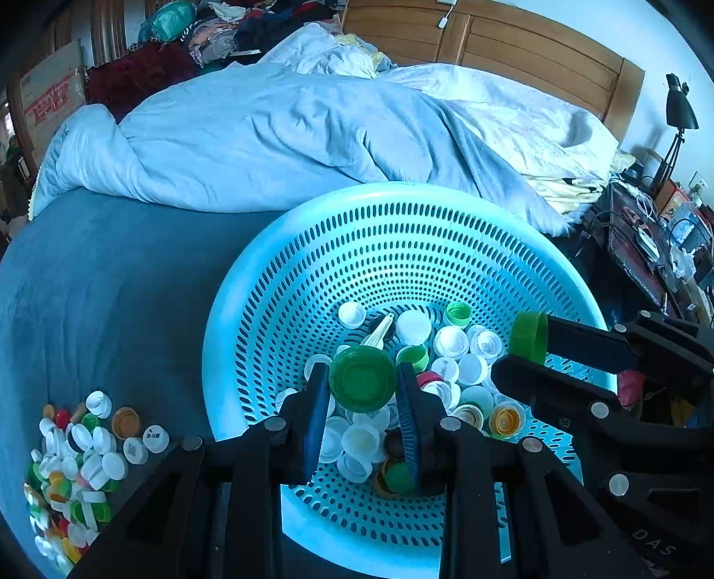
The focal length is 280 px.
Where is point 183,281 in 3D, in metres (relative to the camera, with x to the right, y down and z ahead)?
(-0.245, -0.014, 0.341)

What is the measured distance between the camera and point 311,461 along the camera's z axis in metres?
0.070

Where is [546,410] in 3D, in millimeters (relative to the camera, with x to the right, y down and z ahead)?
(66, 41, 73)

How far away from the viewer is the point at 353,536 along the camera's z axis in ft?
0.369

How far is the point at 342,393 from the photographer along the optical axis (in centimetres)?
11.0

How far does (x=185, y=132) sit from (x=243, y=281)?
1.776ft

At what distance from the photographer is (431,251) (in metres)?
0.330

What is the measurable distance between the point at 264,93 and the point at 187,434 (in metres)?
0.812

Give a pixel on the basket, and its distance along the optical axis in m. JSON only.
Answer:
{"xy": [314, 249], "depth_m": 0.275}

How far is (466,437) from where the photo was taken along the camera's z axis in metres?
0.068

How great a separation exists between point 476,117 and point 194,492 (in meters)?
0.656

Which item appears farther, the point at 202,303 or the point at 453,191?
the point at 202,303

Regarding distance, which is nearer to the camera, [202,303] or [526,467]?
[526,467]

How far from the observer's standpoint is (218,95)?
2.154ft

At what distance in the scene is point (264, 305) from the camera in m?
0.232

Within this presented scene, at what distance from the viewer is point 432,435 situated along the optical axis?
2.88 inches

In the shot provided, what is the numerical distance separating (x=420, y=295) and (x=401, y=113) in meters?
0.364
